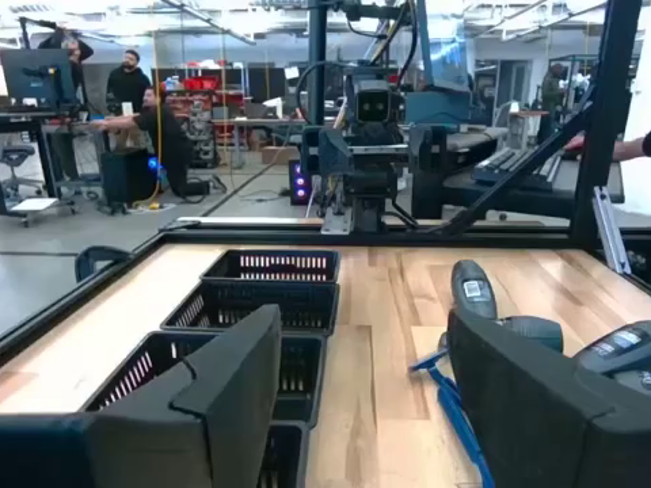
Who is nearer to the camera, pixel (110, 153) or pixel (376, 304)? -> pixel (376, 304)
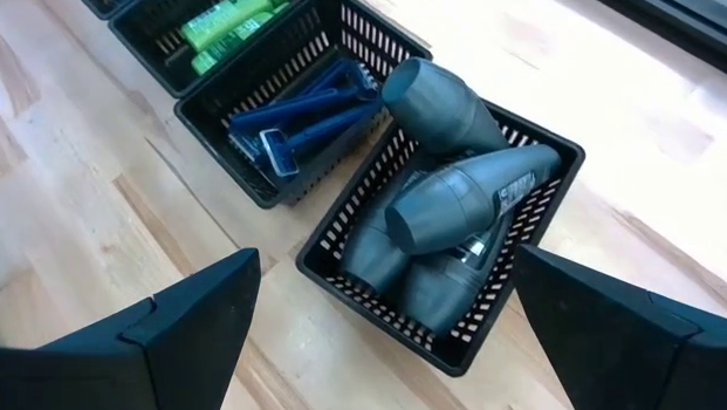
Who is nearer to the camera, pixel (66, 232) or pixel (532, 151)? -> pixel (532, 151)
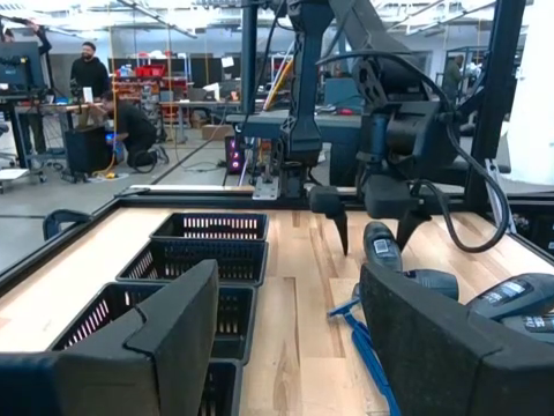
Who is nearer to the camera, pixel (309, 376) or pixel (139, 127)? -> pixel (309, 376)
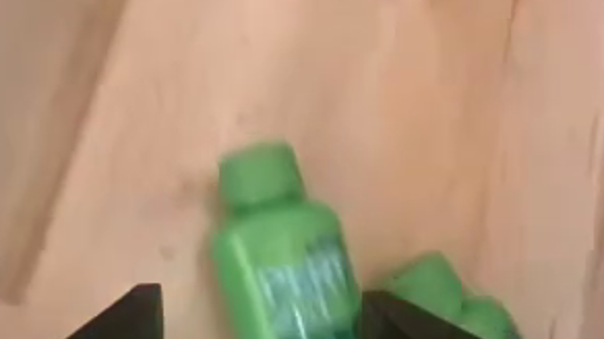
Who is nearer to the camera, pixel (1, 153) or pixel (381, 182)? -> pixel (1, 153)
